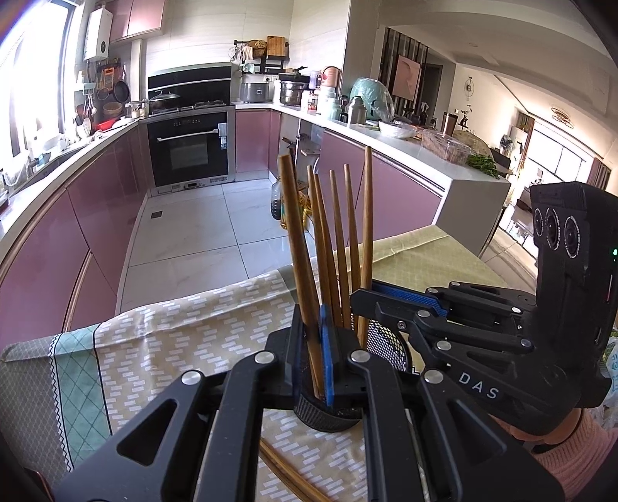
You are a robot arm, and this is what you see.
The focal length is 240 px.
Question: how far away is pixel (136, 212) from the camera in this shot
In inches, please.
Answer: 60 in

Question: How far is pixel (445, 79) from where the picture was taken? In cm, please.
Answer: 298 cm

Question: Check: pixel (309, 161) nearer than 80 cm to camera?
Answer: No

